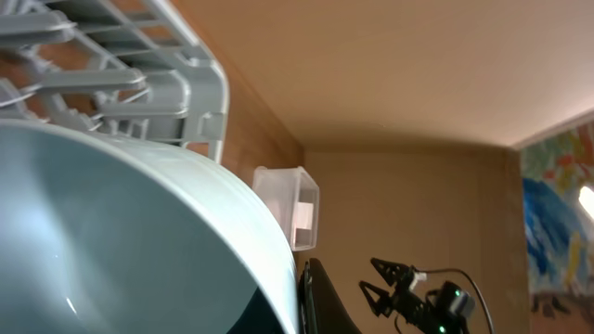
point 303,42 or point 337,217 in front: point 303,42
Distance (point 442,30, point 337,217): 817 millimetres
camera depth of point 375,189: 1112 millimetres
